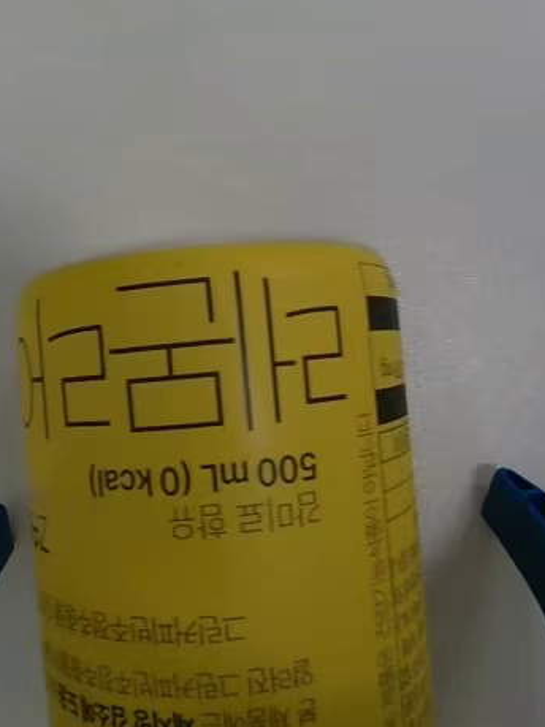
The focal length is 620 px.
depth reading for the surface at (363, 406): 8.7 cm
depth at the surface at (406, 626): 9.2 cm
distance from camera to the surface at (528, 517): 11.5 cm
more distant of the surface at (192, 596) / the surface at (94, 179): the surface at (94, 179)
